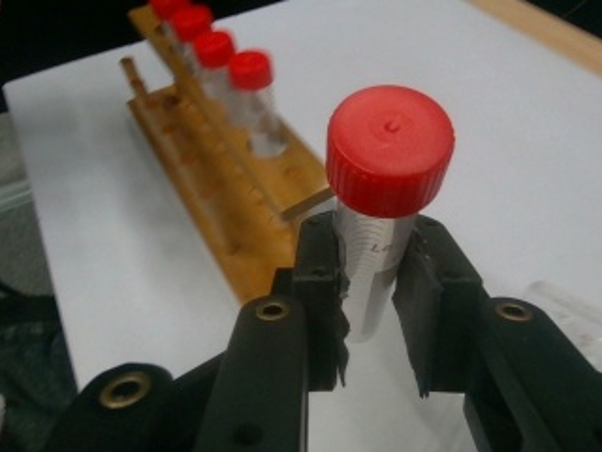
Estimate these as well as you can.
The red cap at (392, 129): how wide?
Answer:
1.6cm.
Along the viewing direction, how far away is the red cap at (392, 129)?
Answer:
5.4cm.
